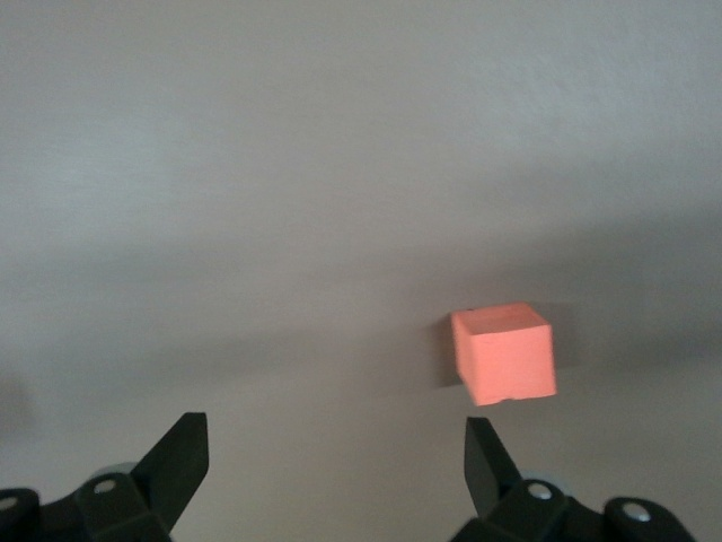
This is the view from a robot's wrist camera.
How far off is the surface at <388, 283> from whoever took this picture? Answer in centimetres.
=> About 37.1 centimetres from the camera.
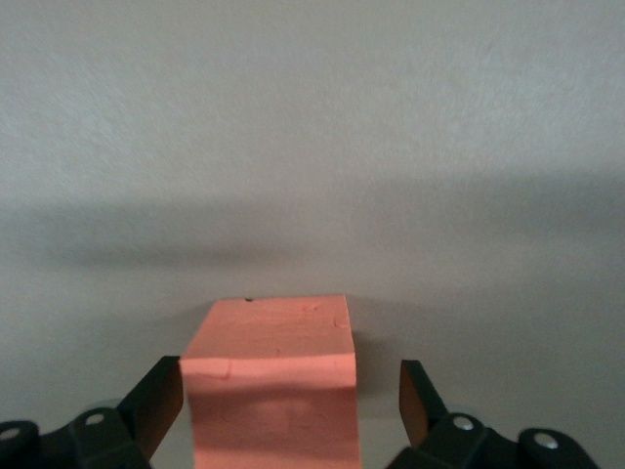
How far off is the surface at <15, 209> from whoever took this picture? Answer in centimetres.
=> About 17.2 centimetres from the camera.
